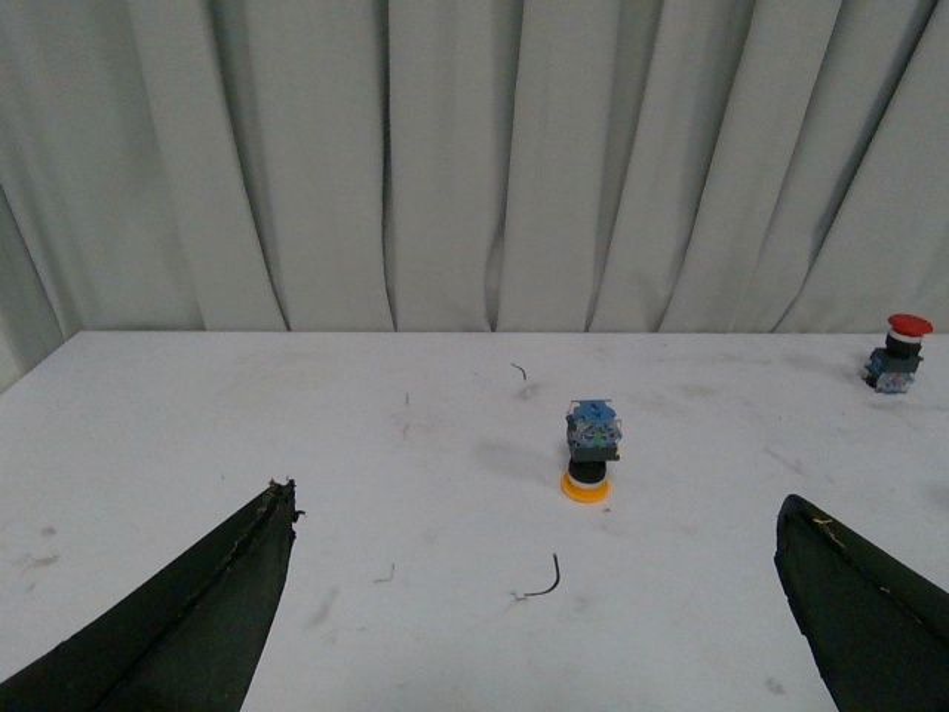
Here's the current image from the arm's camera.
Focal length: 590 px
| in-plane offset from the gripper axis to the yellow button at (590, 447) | 77 mm to the right and 201 mm down |
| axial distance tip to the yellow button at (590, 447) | 268 mm |
